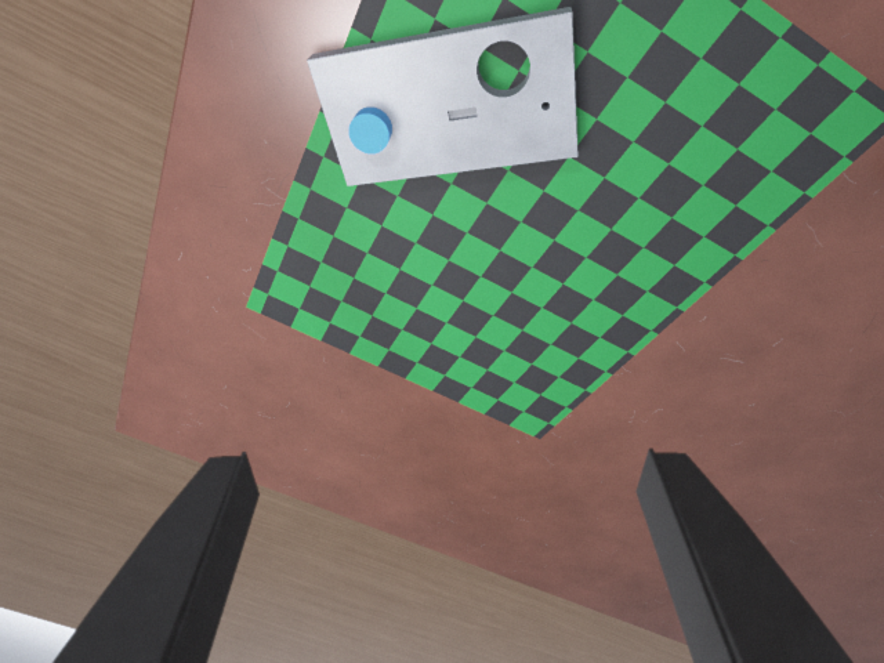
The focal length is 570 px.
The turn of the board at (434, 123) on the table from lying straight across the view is 11 deg.
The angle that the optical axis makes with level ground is 48 deg.
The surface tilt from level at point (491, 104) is 1 deg.
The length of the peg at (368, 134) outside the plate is 1.1 cm.
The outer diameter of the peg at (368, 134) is 2.4 cm.
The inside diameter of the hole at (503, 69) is 2.9 cm.
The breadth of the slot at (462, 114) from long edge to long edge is 0.6 cm.
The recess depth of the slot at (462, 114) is 0.4 cm.
